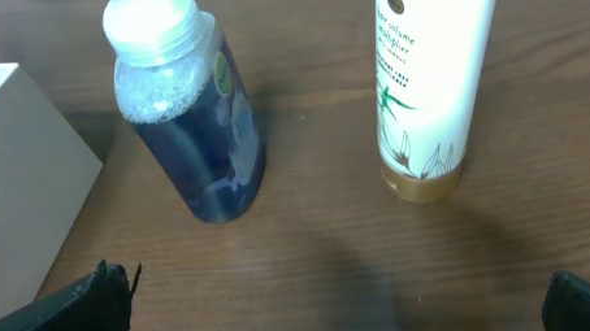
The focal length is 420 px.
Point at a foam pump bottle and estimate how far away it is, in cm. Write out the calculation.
Position in the image: (178, 87)
Edge pixels: (115, 81), (225, 42)
Size in the image = sqrt((225 - 115)^2 + (81 - 42)^2) = 117 px
Actual size: about 5.5 cm
Depth = focal length * actual size / size in the image = 420 * 5.5 / 117 = 19.7 cm
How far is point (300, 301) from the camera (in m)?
0.220
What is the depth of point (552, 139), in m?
0.269
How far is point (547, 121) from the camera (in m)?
0.279
